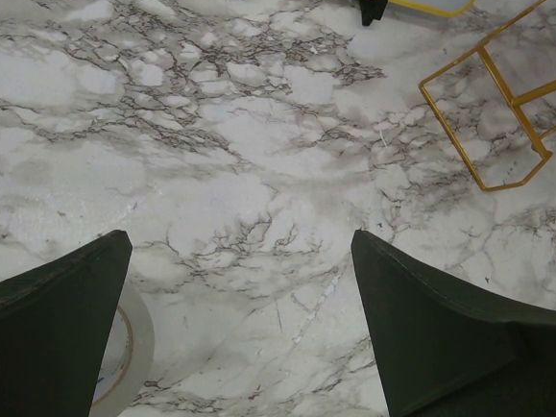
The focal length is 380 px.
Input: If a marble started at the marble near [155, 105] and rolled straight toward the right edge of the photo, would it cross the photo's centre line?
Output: yes
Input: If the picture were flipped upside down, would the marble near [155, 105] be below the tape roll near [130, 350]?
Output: yes
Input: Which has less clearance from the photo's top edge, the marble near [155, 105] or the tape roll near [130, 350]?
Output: the marble
